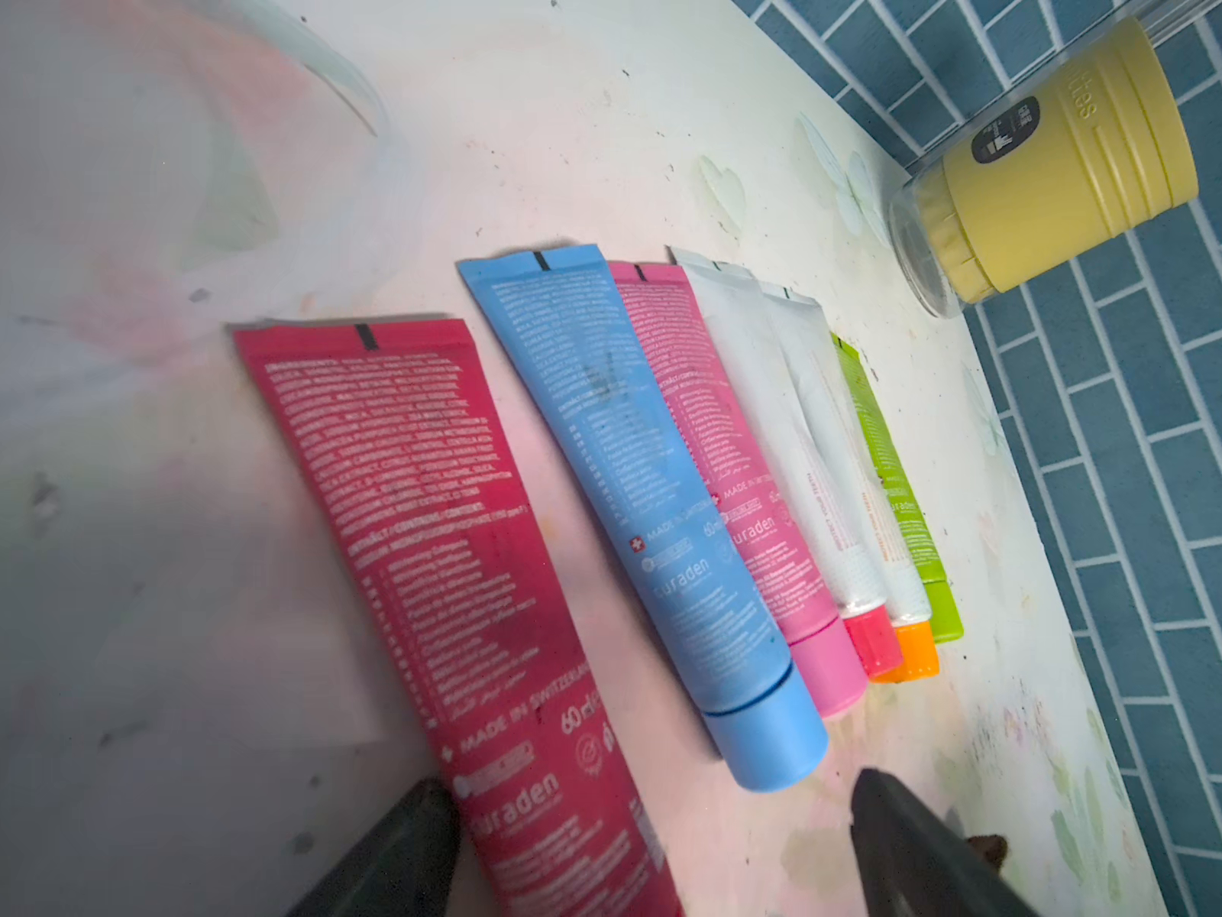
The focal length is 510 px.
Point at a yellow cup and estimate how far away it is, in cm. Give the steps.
Position in the image: (1048, 174)
Endpoints: (1019, 100), (1092, 248)
Apparent size = √((1092 − 1019)² + (248 − 100)²) = 165 px
True size ≈ 10.7 cm
Distance from the camera = focal length × true size ÷ apparent size = 510 × 10.7 ÷ 165 = 33.1 cm
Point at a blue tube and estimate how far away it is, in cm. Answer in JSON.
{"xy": [652, 493], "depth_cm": 13.6}
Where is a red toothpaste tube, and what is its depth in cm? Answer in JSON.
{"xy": [429, 539], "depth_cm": 9.8}
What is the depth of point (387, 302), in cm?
12.0
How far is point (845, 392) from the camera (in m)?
0.230
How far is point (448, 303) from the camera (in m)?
0.131
